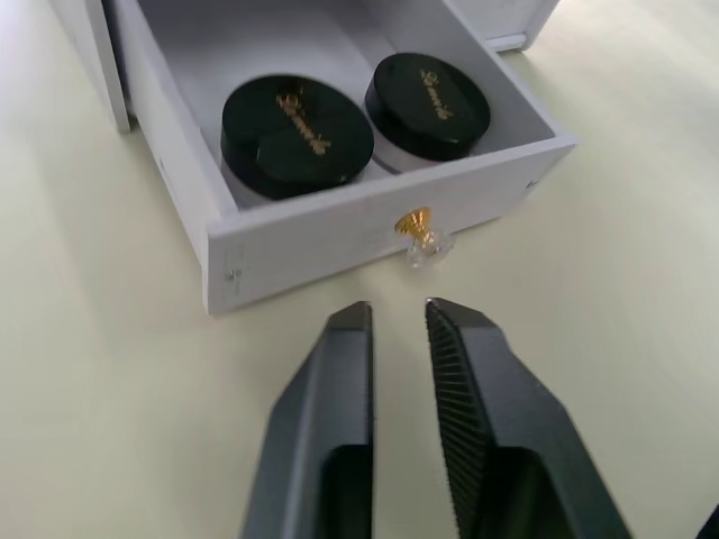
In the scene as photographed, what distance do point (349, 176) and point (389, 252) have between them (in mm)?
38

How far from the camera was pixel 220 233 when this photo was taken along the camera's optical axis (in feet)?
0.362

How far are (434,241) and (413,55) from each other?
0.087 m

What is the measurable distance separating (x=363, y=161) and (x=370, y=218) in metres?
0.023

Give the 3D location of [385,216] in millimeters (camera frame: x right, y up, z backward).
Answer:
(8, 17, -146)

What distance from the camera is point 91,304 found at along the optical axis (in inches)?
5.59

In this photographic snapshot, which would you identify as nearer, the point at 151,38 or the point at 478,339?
the point at 478,339

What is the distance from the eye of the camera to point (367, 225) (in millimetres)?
144

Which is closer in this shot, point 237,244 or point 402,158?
point 237,244

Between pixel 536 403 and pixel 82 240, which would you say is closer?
pixel 536 403

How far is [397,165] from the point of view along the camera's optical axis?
17.5 centimetres

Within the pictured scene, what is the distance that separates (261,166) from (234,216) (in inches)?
1.14

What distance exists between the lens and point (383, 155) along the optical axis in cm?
17.5

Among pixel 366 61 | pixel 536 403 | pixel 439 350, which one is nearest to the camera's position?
pixel 536 403

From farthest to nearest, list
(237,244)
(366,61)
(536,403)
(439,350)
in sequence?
(366,61), (237,244), (439,350), (536,403)

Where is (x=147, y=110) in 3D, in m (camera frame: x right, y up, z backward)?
(-0.074, 0.054, -0.153)

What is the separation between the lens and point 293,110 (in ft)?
0.505

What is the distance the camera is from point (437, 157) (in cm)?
17.7

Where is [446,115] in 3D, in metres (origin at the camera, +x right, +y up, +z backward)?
(0.034, 0.061, -0.178)

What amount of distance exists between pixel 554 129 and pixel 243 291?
0.435ft

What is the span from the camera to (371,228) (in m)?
0.147

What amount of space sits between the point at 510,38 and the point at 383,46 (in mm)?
121

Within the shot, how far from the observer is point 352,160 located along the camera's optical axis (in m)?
0.151
